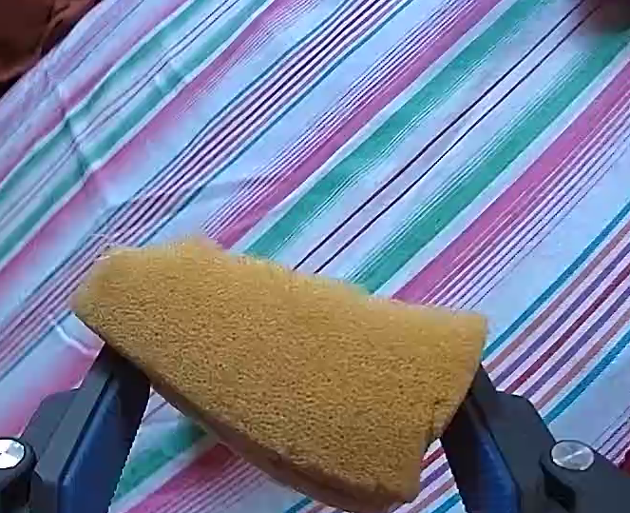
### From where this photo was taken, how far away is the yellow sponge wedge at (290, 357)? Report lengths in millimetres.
I'd say 90 millimetres.

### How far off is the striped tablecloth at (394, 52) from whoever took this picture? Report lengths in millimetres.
Somewhere near 254 millimetres.

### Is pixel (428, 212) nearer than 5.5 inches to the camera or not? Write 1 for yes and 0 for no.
0

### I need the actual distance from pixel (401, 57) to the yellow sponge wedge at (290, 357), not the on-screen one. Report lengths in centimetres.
Around 19.6 centimetres, point to point.

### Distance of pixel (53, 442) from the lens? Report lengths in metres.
Pixel (53, 442) sits about 0.081 metres away.

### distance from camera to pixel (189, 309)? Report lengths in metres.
Approximately 0.096 metres.

